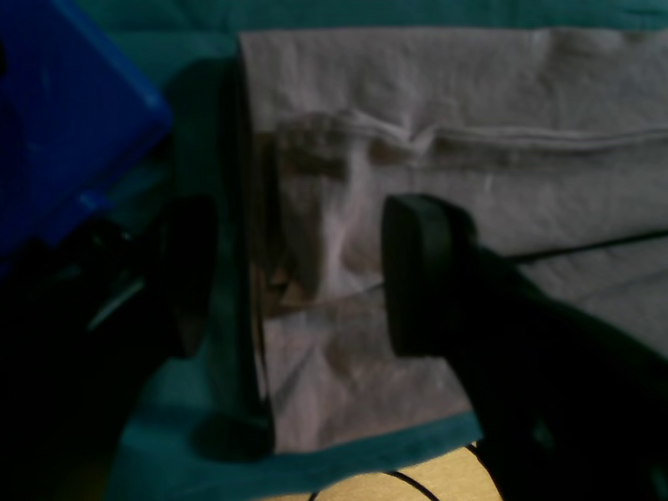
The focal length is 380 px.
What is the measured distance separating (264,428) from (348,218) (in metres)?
0.100

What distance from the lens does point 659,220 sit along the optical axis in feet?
0.573

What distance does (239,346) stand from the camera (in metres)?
0.159

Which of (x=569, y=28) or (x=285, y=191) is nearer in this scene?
(x=285, y=191)

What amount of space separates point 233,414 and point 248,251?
7.1 cm

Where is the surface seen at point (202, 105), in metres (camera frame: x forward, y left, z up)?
(0.150, 0.053, 0.059)

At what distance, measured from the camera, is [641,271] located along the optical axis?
7.12 inches

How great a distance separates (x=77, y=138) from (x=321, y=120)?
7.6cm

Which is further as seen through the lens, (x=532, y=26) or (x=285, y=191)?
(x=532, y=26)

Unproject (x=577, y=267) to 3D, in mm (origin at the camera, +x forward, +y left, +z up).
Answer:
(171, -106, -8)

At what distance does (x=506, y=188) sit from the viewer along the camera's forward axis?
0.521ft

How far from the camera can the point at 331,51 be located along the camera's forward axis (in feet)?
0.466

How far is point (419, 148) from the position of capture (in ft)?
0.465

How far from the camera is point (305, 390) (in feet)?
0.514

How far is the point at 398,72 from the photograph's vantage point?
0.489 ft

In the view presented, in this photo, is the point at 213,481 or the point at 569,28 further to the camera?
the point at 569,28

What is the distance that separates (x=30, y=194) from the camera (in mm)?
112

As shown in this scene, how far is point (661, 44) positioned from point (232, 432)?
0.263 m

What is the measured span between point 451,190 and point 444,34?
0.064 meters

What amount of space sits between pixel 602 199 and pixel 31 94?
0.214 metres

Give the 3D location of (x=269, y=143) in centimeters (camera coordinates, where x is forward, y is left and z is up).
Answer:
(13.3, 2.3, 3.8)
